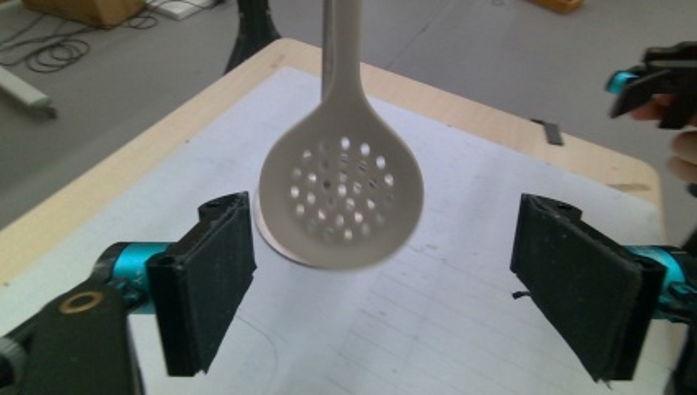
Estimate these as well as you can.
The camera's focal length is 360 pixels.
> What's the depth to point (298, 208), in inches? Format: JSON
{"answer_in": 8.9}
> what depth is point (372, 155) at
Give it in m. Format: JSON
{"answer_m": 0.215}
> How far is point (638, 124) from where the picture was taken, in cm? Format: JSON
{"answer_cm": 159.5}
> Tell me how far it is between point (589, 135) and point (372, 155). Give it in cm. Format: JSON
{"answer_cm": 167.4}
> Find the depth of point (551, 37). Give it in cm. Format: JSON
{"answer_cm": 209.8}
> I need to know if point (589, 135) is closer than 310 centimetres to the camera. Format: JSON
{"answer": true}
